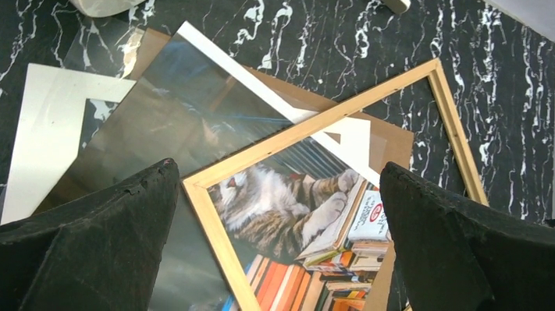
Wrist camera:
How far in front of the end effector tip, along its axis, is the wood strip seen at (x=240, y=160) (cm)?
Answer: 13.5
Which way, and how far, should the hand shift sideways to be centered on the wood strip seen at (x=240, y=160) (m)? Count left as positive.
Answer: +0.047
